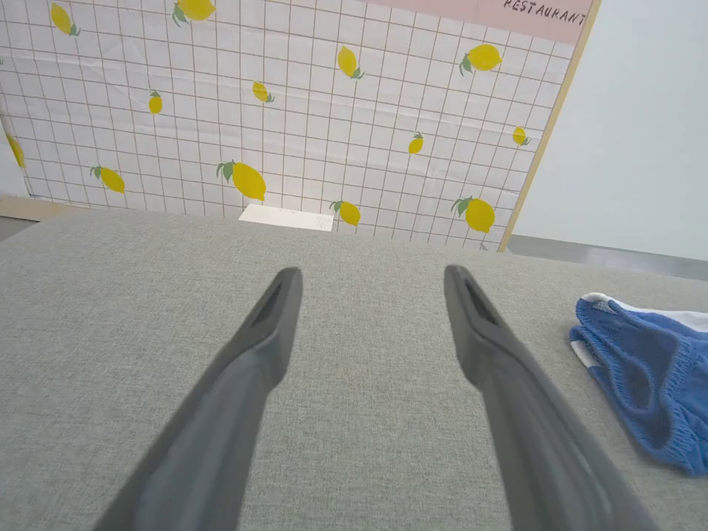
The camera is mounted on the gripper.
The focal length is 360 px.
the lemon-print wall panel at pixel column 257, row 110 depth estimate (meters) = 0.784
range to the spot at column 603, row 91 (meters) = 0.890
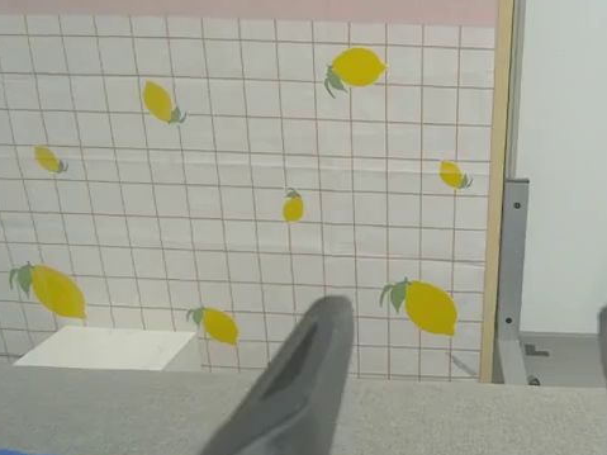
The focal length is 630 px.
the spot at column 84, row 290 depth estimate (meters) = 1.078
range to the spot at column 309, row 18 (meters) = 0.860
